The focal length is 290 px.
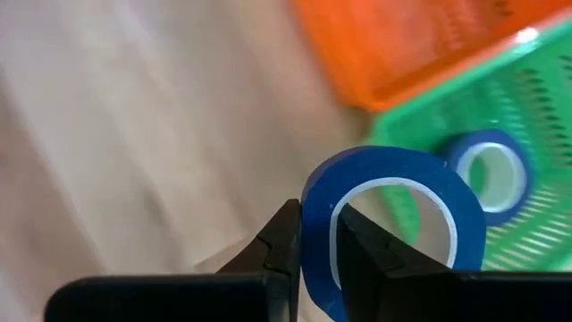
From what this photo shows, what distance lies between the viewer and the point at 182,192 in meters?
0.174

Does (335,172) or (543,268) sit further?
(543,268)

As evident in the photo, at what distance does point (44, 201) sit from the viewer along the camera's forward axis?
0.161m

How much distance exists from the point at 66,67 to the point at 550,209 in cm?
33.9

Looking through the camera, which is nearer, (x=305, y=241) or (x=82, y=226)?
(x=305, y=241)

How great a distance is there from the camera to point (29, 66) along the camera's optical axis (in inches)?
6.44

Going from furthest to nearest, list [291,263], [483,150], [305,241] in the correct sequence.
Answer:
[483,150]
[305,241]
[291,263]

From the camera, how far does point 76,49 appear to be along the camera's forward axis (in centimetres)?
16.8

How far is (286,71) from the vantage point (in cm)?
18.8

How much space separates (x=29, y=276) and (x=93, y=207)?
0.049 meters

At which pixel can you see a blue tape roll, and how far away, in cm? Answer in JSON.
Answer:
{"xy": [392, 215], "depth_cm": 19.4}

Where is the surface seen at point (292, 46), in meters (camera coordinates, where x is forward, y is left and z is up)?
(0.189, 0.000, 0.076)

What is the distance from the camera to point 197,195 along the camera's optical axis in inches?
6.90

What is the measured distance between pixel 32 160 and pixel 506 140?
0.297 meters

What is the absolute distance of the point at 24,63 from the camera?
0.163m

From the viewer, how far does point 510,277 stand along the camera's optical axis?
3.6 centimetres

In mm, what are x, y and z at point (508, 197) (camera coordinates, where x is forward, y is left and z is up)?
(197, -148, -25)

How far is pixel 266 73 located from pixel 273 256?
0.474 ft
